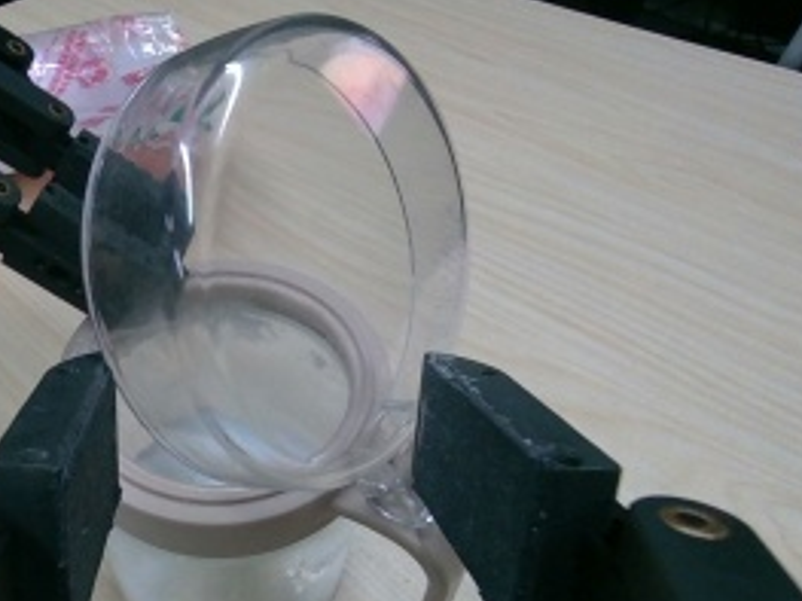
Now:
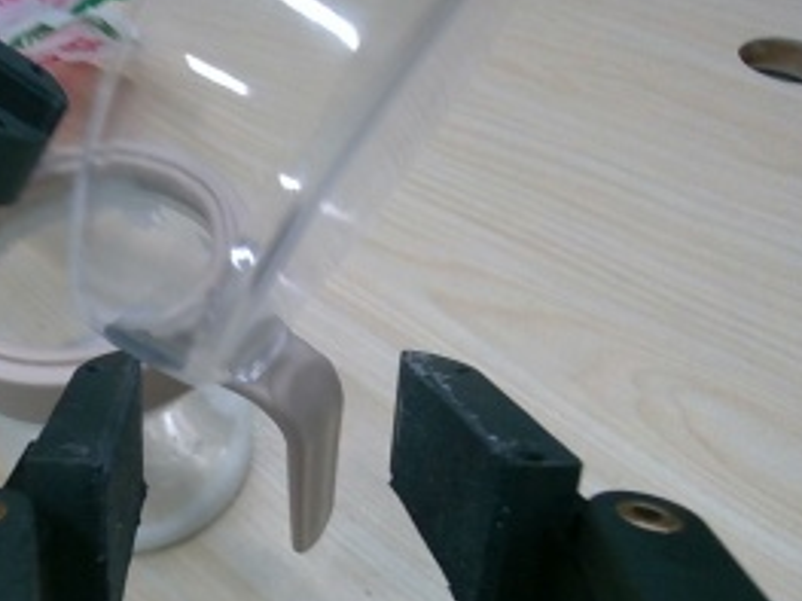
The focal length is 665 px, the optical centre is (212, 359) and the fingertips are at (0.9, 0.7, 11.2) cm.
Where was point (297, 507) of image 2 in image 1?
out of view
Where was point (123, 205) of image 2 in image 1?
[233, 321]
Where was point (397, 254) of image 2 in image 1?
[478, 349]
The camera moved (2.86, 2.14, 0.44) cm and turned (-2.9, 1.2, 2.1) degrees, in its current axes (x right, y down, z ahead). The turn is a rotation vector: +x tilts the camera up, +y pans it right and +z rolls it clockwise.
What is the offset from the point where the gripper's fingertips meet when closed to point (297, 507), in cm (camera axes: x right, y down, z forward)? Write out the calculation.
Same point in image 1: out of view, so can't triangulate
Depth ~ 16.0 cm
Right of the camera = (x - centre x) * depth / focal length = (297 - 212) * 16.0 / 665 = 2.0 cm
Down from the camera = (y - centre y) * depth / focal length = (507 - 359) * 16.0 / 665 = 3.6 cm
From the fingertips = (right, down, depth) - fingertips = (2.0, 3.6, 16.0) - (0.9, 0.7, 11.2) = (1.1, 2.9, 4.8) cm
Is that point where the fingertips would close? no
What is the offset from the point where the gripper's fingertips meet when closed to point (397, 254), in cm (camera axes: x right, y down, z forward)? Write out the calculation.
Same point in image 1: (478, 349)
Lens distortion: small
Corrected for the turn = (478, 349) rotated by (2.9, -1.2, -2.1) degrees = (461, 306)
Shift in x = 461 - 397 = 64 px
Pixels from centre = 461 - 212 = 249 px
Depth = (focal length * move right - pixels from centre * move ahead) / shift = (665 * 2.86 - 249 * 0.44) / 64 = (1901.9 - 109.56) / 64 = 1792.34 / 64 = 28.0 cm
Right of the camera = (x - centre x) * depth / focal length = (397 - 212) * 28.0 / 665 = 7.8 cm
Down from the camera = (y - centre y) * depth / focal length = (254 - 359) * 28.0 / 665 = -4.4 cm
From the fingertips = (right, down, depth) - fingertips = (7.8, -4.4, 28.0) - (0.9, 0.7, 11.2) = (6.9, -5.1, 16.8) cm
Is that point where the fingertips would close? no
